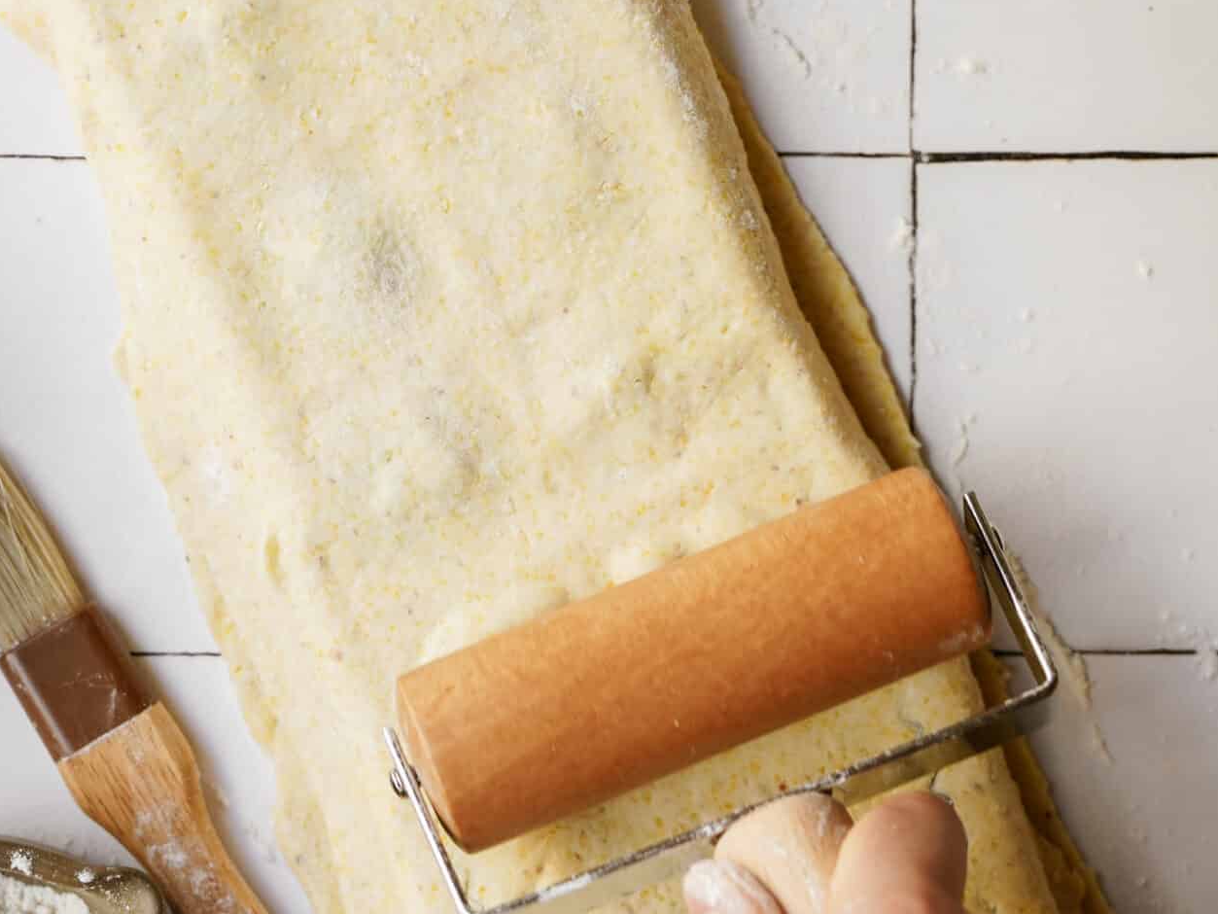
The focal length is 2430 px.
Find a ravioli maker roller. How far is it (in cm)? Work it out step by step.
Location: (709, 681)
Endpoints: (404, 799), (1007, 561)
Span in the image = sqrt((1007 - 404)^2 + (799 - 561)^2) = 648 px
Physical span ≈ 11.9 cm
Distance = focal length * physical span / span in the image = 2430 * 11.9 / 648 = 44.6 cm
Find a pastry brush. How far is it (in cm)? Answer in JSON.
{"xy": [161, 810], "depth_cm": 51.3}
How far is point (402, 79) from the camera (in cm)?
49.5
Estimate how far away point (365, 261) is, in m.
0.494
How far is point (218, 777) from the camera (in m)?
0.522
